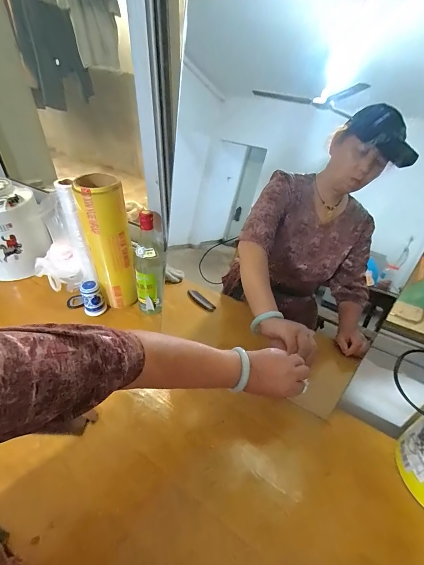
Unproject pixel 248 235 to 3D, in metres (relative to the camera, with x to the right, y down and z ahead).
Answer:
(0.093, -0.122, 0.723)

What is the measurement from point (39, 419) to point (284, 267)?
2.488 feet

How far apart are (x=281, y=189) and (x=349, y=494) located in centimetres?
69.6

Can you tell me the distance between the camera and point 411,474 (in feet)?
1.455

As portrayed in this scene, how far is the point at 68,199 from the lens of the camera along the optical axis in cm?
57.2

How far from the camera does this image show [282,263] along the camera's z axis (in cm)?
88.5

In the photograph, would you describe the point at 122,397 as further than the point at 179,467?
Yes

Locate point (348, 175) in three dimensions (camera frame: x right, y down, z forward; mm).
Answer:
(396, -309, 811)

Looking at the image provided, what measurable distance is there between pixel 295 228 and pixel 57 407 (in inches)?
29.93

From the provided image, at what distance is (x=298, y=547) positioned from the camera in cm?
39.3

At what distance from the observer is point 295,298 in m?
0.932

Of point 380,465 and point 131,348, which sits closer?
point 131,348

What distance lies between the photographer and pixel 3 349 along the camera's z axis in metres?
0.234

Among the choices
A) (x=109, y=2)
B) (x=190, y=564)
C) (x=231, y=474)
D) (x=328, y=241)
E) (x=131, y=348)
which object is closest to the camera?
(x=131, y=348)

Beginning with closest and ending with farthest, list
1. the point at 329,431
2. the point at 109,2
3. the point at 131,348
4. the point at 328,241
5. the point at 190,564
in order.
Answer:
1. the point at 131,348
2. the point at 190,564
3. the point at 329,431
4. the point at 328,241
5. the point at 109,2

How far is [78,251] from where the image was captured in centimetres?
67.2

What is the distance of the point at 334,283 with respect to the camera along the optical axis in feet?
3.299

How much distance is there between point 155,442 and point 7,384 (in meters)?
0.343

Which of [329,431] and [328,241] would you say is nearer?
[329,431]

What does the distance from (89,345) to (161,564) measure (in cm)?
33.1

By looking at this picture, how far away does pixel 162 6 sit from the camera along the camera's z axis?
38.5 cm

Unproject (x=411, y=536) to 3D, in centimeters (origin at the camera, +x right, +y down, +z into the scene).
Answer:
(28.4, 36.3, 39.9)

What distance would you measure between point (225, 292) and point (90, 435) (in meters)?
0.653
